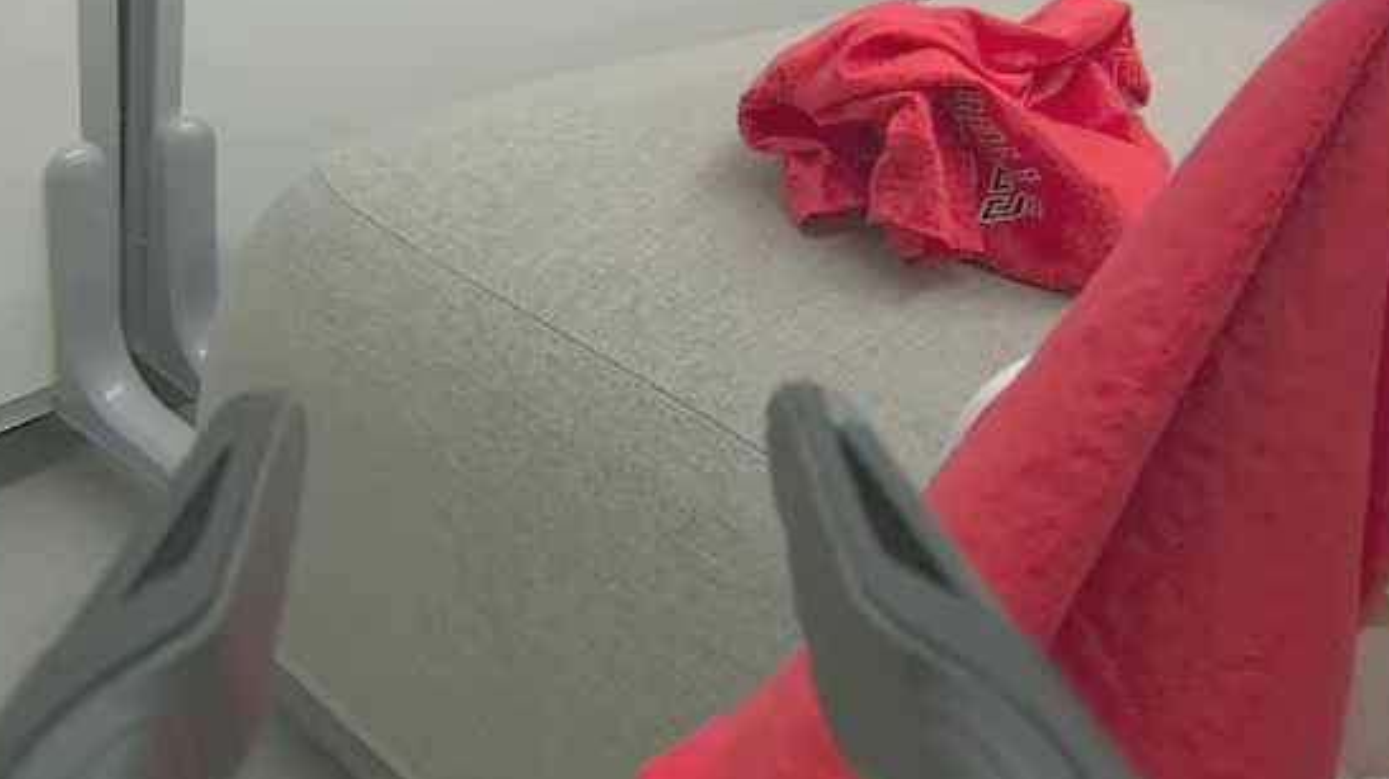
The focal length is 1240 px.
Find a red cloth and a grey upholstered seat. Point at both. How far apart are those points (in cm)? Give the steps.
Red cloth: at (940, 120), depth ≈ 42.7 cm
Grey upholstered seat: at (534, 298), depth ≈ 45.1 cm
Offset across the image ≈ 15.4 cm
Depth offset = 45.1 - 42.7 = 2.4 cm
Straight-line distance = √(offset across the image² + depth offset²) = √(15.4² + 2.4²) = 15.6 cm
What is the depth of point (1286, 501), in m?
0.19
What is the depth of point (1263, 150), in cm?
17.8
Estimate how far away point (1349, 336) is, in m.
0.18
